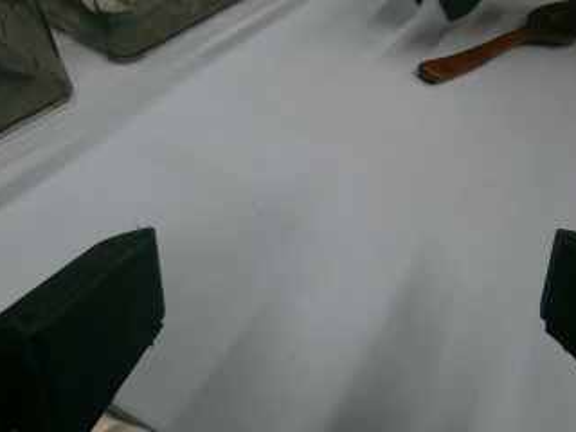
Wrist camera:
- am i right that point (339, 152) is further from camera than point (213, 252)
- Yes.
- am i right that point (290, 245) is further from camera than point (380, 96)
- No.
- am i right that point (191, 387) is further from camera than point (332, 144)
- No.
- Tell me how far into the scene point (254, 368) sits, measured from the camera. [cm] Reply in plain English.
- Point (254, 368) sits 12 cm from the camera.
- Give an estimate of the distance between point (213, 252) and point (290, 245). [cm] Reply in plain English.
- The vector from point (213, 252) to point (290, 245) has a length of 3 cm.
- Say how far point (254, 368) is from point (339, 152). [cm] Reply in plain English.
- As the crow flies, point (254, 368) to point (339, 152) is 11 cm.
